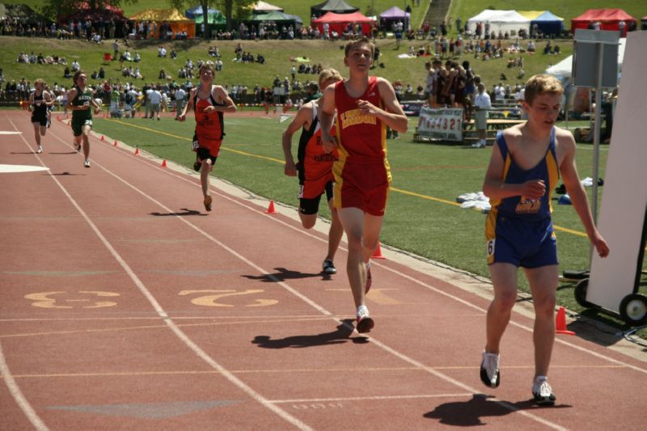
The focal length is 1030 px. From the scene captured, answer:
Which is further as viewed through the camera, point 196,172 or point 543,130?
point 196,172

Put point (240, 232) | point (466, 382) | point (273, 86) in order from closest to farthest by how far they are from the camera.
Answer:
point (466, 382) → point (240, 232) → point (273, 86)

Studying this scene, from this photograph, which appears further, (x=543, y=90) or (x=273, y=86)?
(x=273, y=86)

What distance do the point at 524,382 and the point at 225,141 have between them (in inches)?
1143

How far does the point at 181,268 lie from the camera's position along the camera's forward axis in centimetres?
1122

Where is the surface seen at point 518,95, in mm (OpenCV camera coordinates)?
(8790, -5409, 46656)

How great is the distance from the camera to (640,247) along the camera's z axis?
8.60m

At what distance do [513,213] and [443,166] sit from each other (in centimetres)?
1870

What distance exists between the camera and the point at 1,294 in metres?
9.50

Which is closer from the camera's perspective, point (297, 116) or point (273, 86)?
point (297, 116)

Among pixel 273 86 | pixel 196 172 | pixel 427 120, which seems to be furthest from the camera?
pixel 273 86

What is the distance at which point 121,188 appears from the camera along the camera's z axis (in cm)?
1972

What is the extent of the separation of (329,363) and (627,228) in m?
3.11

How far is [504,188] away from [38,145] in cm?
2489

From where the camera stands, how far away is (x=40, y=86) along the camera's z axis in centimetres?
2788

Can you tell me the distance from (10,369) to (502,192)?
3425mm

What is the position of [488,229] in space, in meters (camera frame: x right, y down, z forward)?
(1.02, 0.09, 6.40)

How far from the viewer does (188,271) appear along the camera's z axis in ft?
36.2

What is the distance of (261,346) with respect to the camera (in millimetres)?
7723

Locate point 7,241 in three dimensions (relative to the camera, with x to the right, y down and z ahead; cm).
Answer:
(-394, 32, 1288)

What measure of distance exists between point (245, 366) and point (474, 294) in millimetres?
3554

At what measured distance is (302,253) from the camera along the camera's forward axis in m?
12.4

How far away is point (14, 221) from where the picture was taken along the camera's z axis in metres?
14.7
